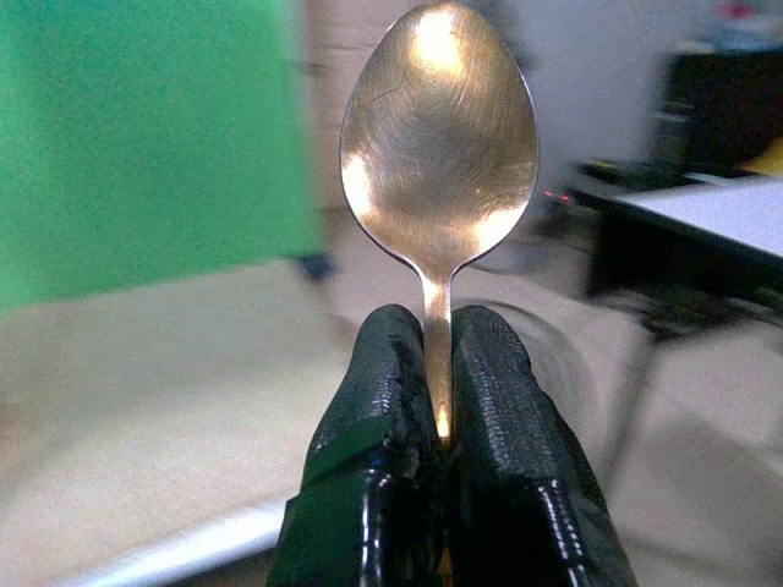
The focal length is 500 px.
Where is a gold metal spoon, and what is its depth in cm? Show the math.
Position in the image: (439, 133)
Edge pixels: (342, 188), (501, 241)
Apparent size = √((501 - 342)² + (241 - 188)²) = 168 px
Actual size ≈ 4.0 cm
Distance = focal length × actual size / apparent size = 500 × 4.0 / 168 = 11.9 cm
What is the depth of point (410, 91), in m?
0.114
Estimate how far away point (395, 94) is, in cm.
11.4
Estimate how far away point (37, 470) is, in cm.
34.2
